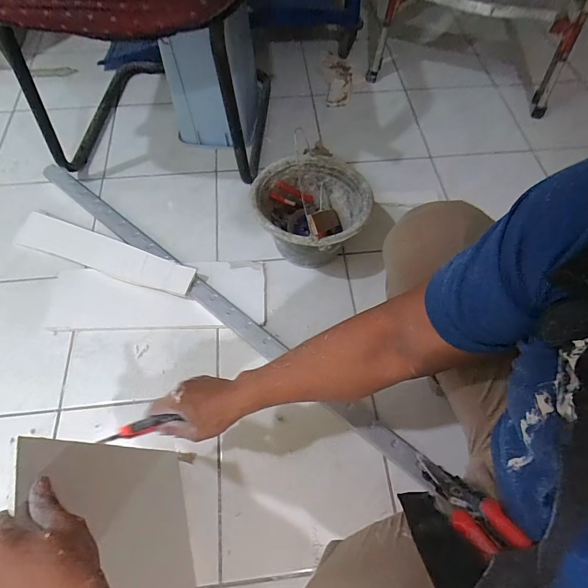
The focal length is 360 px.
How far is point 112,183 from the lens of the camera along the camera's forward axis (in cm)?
93.8

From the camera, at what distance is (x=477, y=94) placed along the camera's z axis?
3.856ft

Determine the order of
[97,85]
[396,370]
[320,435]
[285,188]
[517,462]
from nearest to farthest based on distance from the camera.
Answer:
1. [517,462]
2. [396,370]
3. [320,435]
4. [285,188]
5. [97,85]

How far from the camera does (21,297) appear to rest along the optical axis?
78.6 cm

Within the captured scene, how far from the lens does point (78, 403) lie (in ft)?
2.269

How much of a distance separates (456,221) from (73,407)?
727 mm

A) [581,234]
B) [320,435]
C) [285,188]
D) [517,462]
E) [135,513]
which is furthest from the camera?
[285,188]

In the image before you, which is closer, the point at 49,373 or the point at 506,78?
the point at 49,373

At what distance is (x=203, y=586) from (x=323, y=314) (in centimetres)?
51.5

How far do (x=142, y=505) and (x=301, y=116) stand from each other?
107.9 cm

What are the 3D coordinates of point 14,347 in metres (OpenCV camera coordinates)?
(-0.570, 0.109, 0.741)

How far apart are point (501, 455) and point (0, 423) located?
2.666 ft

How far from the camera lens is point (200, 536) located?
1.980ft

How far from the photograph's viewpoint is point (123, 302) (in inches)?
30.77

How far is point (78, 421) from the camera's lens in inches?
26.70

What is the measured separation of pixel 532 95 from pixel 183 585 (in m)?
1.518

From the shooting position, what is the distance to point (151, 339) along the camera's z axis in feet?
2.462

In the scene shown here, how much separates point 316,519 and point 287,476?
82 mm

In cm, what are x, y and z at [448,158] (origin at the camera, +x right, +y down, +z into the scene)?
(43.2, -37.8, 101.4)

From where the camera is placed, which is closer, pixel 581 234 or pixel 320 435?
pixel 581 234

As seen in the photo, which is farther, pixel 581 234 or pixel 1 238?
pixel 1 238

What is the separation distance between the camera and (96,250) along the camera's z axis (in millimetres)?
821

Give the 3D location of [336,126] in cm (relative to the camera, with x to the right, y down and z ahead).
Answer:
(13.7, -53.6, 116.0)
